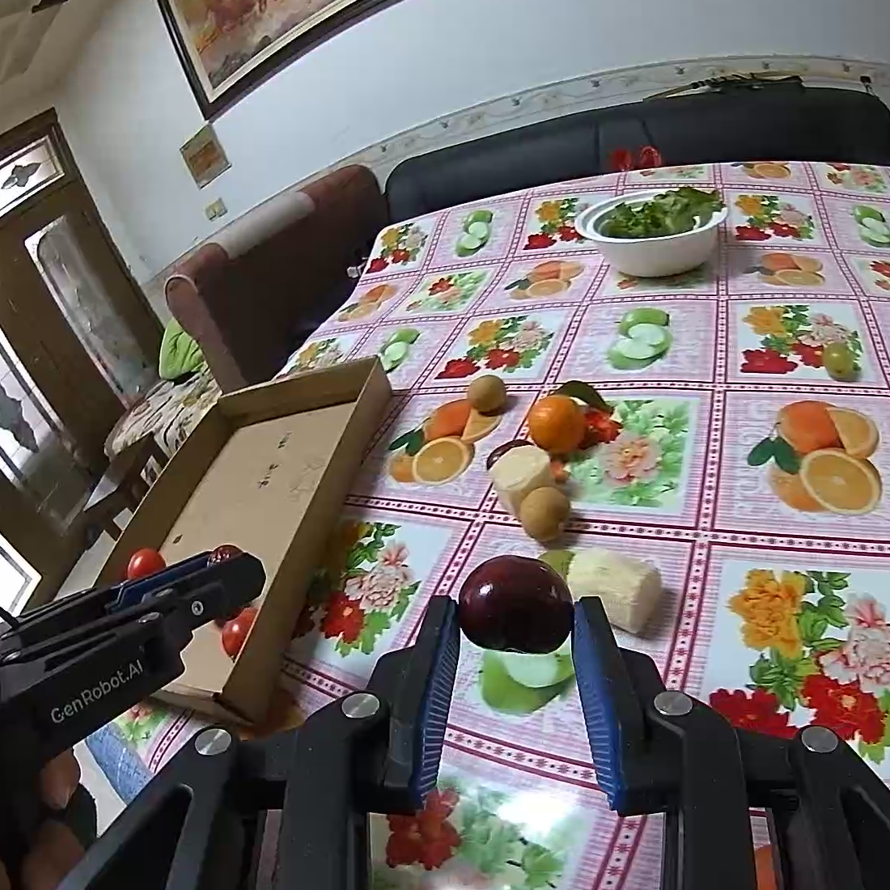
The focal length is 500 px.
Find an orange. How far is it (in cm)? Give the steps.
Pixel: (554, 420)
Edges: (550, 396), (562, 455)
Apparent span = sqrt((562 - 550)**2 + (455 - 396)**2) = 60 px
Real span ~ 3.5 cm
Distance from the camera = focal length * real span / apparent span = 500 * 3.5 / 60 = 29.2 cm
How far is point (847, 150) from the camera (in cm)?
96.3
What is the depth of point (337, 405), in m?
0.431
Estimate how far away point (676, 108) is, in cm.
114.5
